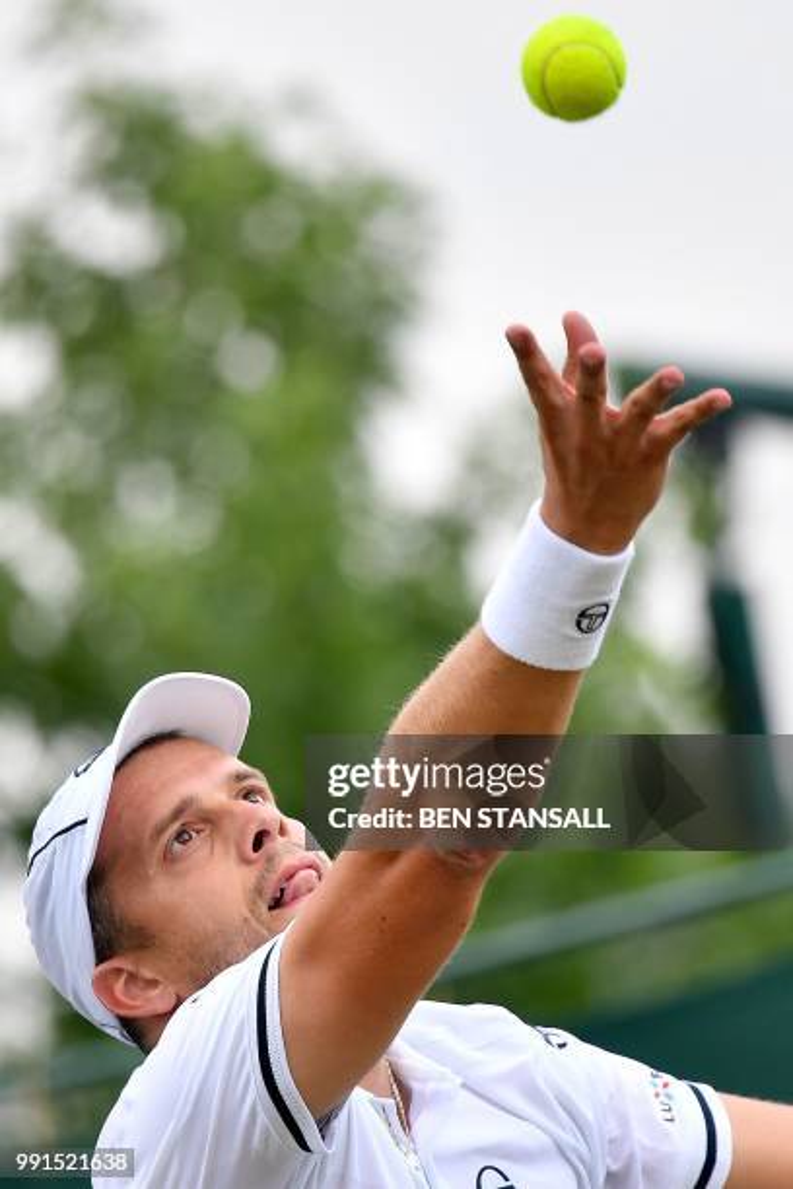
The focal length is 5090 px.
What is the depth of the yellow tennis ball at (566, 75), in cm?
855.5
